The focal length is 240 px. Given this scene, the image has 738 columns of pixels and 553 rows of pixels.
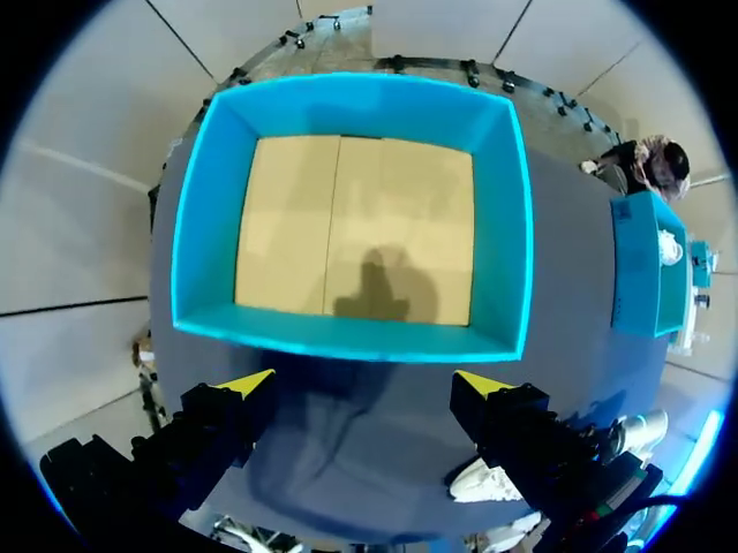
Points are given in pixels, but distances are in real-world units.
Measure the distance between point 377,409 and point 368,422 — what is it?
0.029 metres

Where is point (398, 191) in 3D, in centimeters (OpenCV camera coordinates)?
(4.6, -13.0, 33.3)

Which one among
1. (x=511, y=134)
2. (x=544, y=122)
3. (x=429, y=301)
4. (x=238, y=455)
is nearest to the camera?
(x=238, y=455)

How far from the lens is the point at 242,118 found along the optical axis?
10.37 inches

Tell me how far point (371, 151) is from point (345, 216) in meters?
0.111

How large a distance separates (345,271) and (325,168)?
15.7 cm

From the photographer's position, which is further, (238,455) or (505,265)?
(505,265)

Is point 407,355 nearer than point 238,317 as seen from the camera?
Yes

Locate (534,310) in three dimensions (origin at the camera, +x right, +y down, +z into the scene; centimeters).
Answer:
(28.3, 4.8, 34.0)

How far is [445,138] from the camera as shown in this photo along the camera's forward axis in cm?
30.5

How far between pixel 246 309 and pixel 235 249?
95mm

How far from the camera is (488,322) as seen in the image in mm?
277

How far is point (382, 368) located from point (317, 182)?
0.290 m

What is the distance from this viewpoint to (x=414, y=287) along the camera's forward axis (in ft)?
1.105

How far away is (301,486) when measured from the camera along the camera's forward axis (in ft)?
1.161

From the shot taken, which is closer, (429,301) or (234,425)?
(234,425)

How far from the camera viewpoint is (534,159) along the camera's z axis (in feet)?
1.093

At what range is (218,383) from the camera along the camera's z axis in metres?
0.348

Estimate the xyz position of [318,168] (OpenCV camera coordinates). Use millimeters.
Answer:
(-72, -170, 333)

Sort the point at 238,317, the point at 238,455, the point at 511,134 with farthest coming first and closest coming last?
the point at 238,317, the point at 511,134, the point at 238,455

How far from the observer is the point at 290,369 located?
34.6cm

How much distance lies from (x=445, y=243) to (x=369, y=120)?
0.680 feet

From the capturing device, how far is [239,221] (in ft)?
1.091
